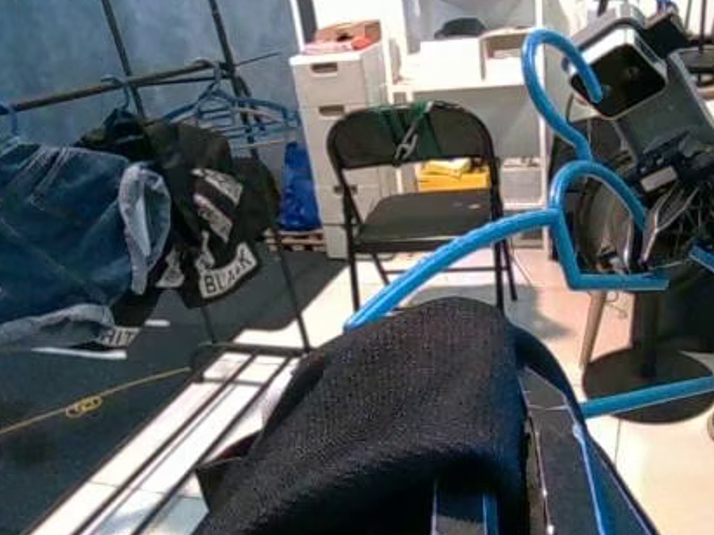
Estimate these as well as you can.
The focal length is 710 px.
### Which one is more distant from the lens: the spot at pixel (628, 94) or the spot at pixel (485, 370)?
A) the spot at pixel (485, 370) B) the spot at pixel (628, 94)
B

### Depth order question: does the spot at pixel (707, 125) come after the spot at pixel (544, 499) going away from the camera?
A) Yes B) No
A

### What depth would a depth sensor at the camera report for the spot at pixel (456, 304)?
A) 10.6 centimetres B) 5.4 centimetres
A

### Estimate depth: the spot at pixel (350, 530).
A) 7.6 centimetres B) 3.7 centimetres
A

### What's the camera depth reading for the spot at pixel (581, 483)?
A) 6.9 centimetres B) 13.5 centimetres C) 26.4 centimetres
A

